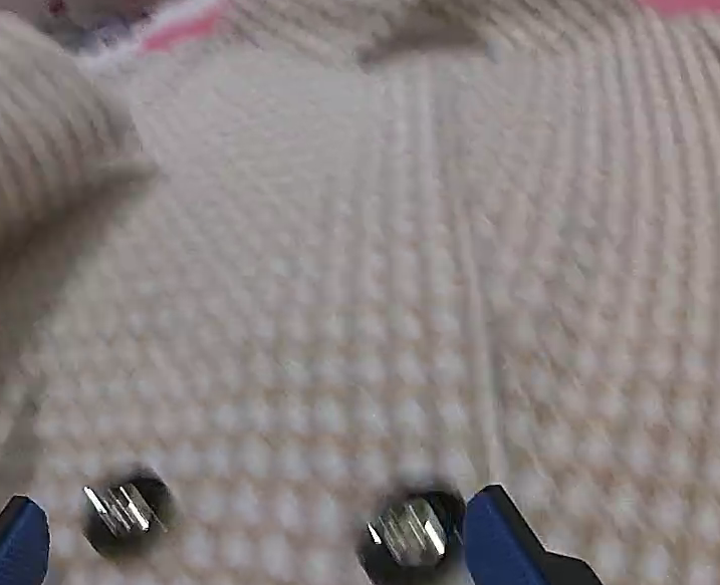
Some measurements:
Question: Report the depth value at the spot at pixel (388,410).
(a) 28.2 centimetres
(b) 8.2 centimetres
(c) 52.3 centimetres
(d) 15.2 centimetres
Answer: d

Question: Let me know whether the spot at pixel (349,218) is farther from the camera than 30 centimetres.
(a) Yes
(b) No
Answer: b

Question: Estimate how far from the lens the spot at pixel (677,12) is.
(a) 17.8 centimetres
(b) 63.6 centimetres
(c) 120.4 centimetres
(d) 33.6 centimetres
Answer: d

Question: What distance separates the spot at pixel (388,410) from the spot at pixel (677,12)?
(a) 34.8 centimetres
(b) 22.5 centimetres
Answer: a

